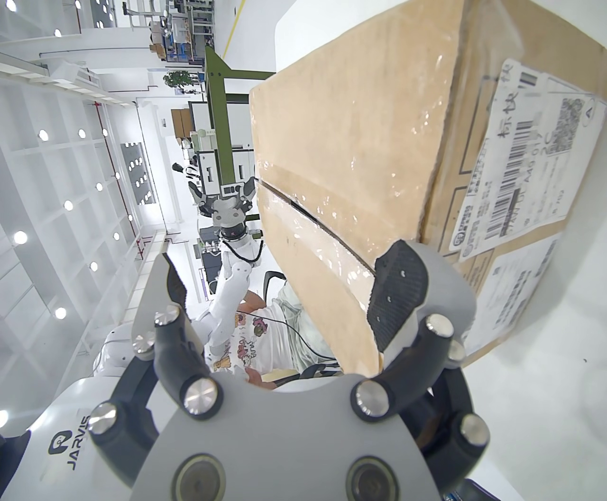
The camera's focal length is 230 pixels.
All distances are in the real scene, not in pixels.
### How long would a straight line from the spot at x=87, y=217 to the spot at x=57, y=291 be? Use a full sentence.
The segment joining the spot at x=87, y=217 and the spot at x=57, y=291 has a length of 183.1 centimeters.

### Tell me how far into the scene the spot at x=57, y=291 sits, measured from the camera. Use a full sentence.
The camera is separated from the spot at x=57, y=291 by 401.6 centimeters.

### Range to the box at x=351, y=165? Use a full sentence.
The camera sees the box at x=351, y=165 at a depth of 12.5 centimeters.

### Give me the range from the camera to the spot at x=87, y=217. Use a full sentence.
Relative to the camera, the spot at x=87, y=217 sits at a depth of 502.4 centimeters.

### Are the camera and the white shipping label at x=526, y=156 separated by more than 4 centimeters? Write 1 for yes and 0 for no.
1

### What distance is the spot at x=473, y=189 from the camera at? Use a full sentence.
The spot at x=473, y=189 sits 9.4 centimeters from the camera.

